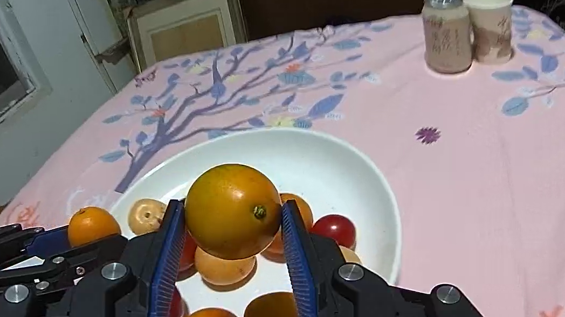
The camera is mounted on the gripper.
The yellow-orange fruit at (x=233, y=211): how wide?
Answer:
0.034m
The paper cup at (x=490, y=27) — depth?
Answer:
0.302m
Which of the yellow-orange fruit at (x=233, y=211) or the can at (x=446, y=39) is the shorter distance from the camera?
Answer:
the yellow-orange fruit
